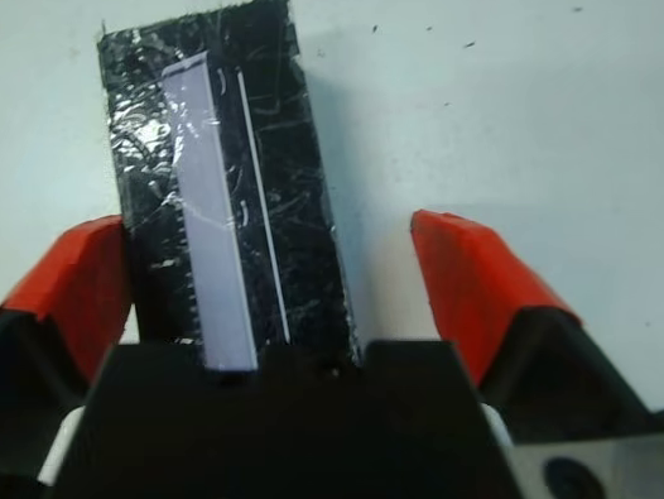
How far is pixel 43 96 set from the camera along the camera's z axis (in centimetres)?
13.6

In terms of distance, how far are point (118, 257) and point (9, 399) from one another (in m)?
0.04

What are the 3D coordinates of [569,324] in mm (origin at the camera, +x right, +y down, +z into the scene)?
(43, 14, 75)

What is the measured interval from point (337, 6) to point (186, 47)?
0.232 ft

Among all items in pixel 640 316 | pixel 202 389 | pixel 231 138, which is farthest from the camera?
pixel 640 316

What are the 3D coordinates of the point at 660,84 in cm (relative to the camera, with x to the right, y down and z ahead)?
(10.5, -5.3, 13.4)

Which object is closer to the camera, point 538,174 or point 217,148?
point 217,148

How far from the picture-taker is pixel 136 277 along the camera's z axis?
0.305 ft

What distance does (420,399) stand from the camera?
0.05 meters

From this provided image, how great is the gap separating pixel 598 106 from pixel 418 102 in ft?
0.18

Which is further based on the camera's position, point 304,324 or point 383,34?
point 383,34

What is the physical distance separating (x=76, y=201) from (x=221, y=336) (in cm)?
8.6

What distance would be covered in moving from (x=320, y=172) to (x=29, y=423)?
0.08 metres

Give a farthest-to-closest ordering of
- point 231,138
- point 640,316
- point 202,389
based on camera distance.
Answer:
point 640,316 > point 231,138 > point 202,389

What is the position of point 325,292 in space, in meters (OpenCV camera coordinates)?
(-0.002, 0.011, 0.093)

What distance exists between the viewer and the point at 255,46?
0.09 metres

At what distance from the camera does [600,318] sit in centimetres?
12.4

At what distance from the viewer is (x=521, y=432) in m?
0.08

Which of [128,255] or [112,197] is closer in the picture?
[128,255]

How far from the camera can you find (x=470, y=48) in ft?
0.45

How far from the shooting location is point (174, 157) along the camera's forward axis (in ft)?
0.30

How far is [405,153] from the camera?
0.13 metres

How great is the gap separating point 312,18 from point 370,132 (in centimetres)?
4.8
